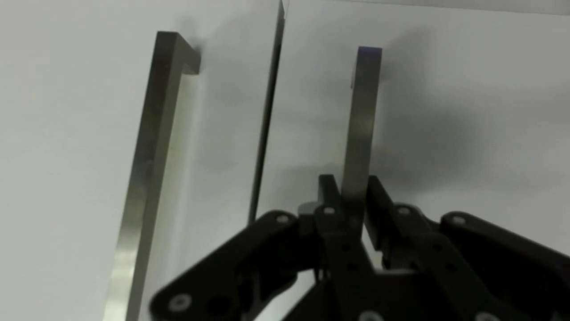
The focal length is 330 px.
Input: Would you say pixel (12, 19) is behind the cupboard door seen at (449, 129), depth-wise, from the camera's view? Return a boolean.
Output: true
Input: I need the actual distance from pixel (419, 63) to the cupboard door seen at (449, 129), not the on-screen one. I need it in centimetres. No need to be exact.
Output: About 4 centimetres.
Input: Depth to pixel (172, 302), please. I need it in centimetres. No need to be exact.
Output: Depth: 8 centimetres.
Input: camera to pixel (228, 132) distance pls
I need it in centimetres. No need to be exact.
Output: Approximately 21 centimetres.
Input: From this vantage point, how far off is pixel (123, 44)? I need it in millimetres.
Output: 221 millimetres or so.
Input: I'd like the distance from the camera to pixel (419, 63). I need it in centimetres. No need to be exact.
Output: 20 centimetres, roughly.
